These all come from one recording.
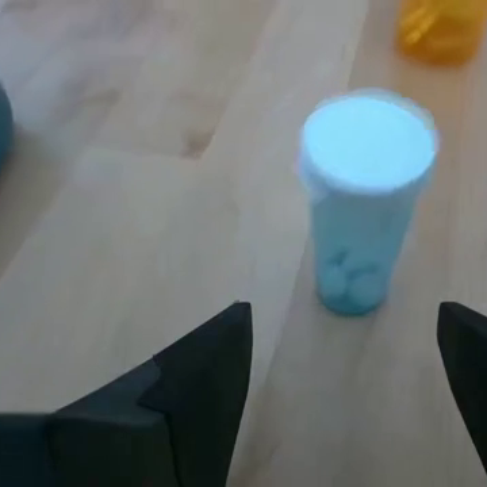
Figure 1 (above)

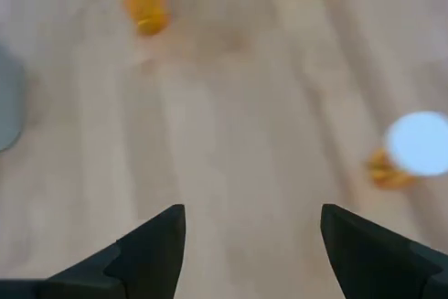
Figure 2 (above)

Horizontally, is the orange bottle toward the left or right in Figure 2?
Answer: left
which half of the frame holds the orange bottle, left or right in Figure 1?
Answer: right
